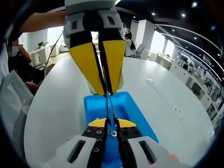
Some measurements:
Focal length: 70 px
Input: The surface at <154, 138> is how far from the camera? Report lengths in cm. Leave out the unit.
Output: 10.7
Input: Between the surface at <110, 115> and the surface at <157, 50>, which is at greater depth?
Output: surface at <157, 50>
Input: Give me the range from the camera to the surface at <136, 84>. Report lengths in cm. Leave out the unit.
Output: 35.0
